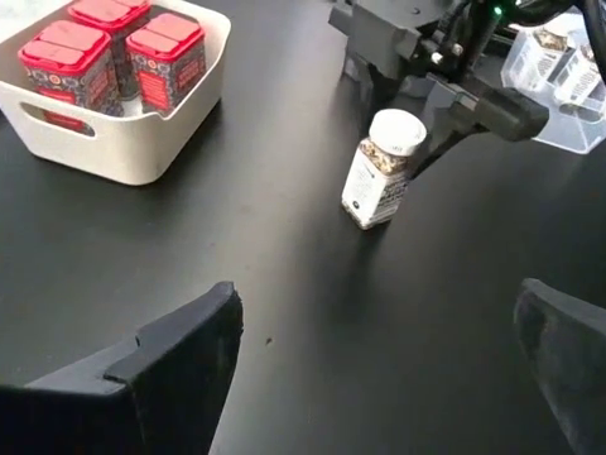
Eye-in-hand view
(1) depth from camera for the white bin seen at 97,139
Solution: 338mm
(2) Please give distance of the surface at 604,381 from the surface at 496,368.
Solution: 288mm
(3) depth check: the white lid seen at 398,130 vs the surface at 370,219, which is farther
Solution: the surface at 370,219
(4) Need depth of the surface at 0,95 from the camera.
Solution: 331mm
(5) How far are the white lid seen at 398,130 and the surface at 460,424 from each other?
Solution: 228mm
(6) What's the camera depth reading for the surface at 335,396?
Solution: 293mm
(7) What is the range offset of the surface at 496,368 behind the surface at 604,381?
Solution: 253mm
